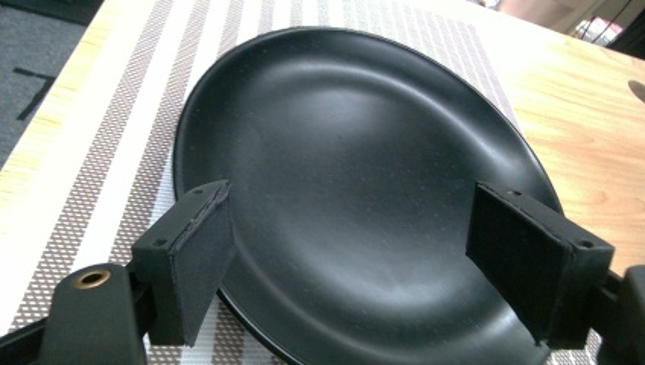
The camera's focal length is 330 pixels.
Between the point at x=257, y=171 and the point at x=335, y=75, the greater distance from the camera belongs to the point at x=335, y=75.
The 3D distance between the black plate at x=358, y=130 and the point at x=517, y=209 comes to 0.135 m.
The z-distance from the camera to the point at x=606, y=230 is 0.237 m.
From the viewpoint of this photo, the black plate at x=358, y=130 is 0.208 m away.
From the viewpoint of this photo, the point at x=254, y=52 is 0.182 m away.
